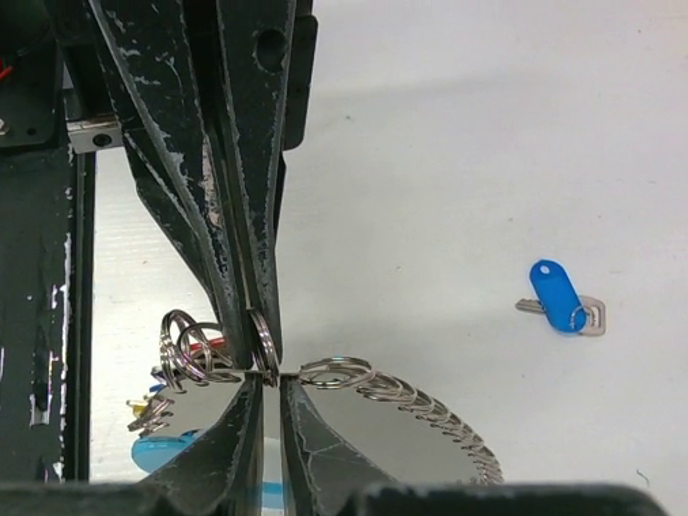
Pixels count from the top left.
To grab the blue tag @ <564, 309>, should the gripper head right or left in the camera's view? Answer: right
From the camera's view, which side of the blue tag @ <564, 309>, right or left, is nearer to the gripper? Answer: left
